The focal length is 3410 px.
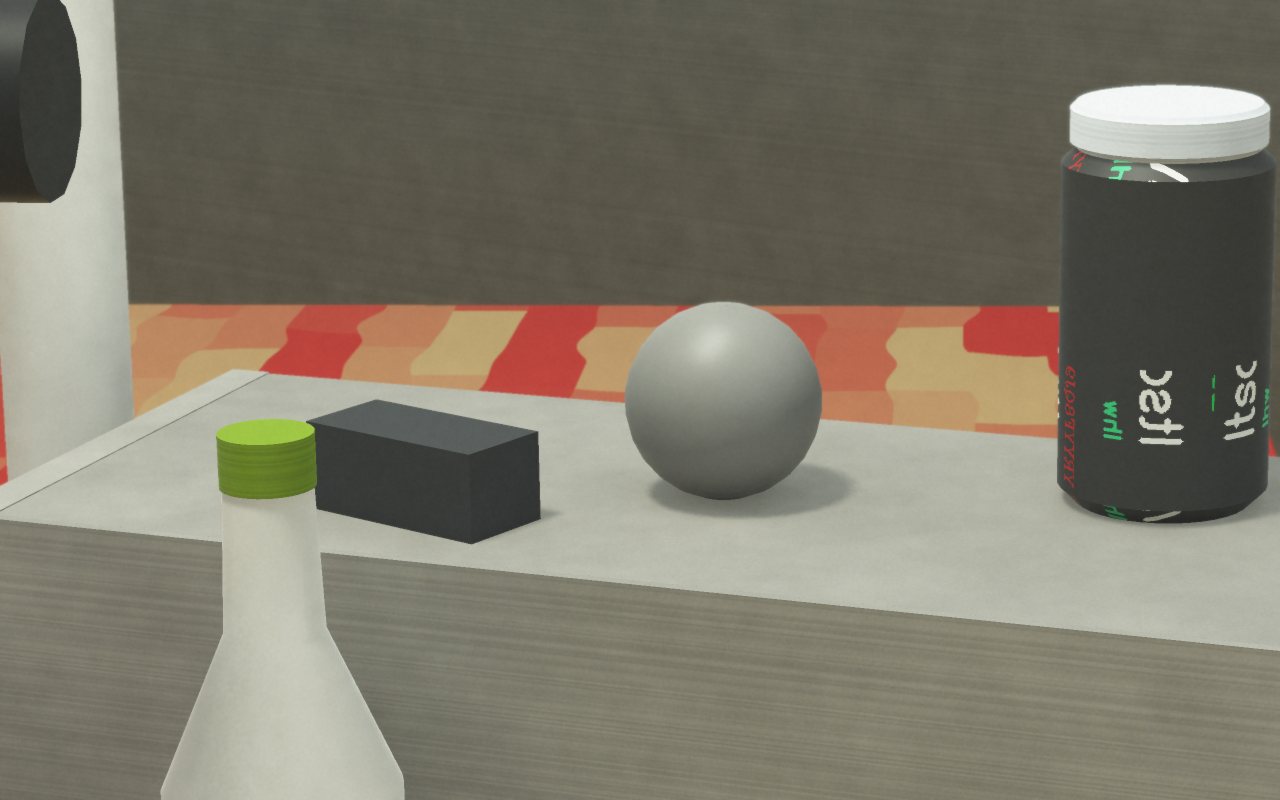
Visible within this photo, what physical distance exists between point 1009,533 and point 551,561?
0.151m

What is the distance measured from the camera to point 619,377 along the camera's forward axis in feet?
7.587

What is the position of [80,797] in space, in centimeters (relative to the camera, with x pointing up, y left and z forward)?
(-13.6, 19.2, 116.8)

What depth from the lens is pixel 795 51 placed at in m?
4.601

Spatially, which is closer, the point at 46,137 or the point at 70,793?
the point at 46,137

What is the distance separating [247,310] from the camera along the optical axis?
8.286 feet

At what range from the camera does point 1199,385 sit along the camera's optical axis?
1.105m

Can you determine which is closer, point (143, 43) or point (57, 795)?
point (57, 795)

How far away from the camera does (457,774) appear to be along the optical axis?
1.111 metres

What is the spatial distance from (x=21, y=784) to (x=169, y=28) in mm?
4172

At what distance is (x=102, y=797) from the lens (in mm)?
1165

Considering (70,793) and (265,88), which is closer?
(70,793)

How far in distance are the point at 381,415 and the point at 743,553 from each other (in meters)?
0.141

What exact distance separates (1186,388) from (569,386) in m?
1.208

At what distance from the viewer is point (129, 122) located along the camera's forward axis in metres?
5.350

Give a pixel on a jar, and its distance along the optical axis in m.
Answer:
(1166, 303), 1.097 m

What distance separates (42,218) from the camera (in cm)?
131.1

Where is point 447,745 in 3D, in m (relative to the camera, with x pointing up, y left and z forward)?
(-0.112, 0.063, 1.110)
